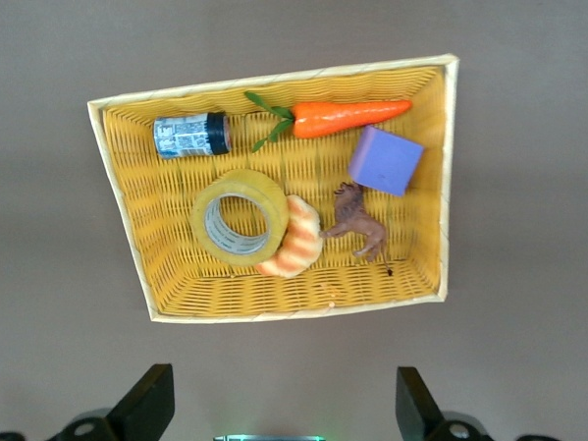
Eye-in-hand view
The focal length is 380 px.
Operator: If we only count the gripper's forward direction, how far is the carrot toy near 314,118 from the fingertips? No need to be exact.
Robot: 29 centimeters.
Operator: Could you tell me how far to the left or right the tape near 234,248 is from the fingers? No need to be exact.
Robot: Left 9 centimeters.
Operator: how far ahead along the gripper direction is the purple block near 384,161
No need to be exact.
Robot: 27 centimeters.
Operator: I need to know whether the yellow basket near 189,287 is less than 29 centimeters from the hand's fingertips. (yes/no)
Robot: No.
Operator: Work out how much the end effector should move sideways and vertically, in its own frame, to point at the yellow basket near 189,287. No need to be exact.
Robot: Left 16 centimeters, down 5 centimeters.
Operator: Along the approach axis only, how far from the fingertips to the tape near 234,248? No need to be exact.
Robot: 32 centimeters.
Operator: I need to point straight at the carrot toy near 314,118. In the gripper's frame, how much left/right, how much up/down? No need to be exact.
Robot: Right 1 centimeter, up 16 centimeters.
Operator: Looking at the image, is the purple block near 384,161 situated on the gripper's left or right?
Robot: Right.
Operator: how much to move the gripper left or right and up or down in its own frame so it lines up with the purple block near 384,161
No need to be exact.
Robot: Right 9 centimeters, up 11 centimeters.
